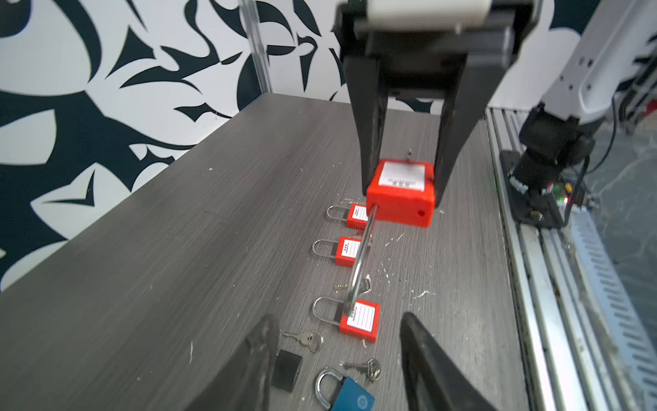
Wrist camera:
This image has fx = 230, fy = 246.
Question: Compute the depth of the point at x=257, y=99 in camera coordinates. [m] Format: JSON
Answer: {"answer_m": 0.782}

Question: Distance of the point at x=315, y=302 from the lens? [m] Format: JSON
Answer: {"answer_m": 0.310}

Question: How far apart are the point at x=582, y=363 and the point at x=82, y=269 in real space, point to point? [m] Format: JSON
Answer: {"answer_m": 0.696}

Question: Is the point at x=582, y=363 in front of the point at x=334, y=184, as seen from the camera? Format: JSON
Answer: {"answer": true}

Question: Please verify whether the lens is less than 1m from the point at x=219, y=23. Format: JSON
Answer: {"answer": true}

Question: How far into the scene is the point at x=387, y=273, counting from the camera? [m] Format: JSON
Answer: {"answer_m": 0.343}

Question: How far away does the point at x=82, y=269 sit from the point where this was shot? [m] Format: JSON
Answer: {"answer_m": 0.367}

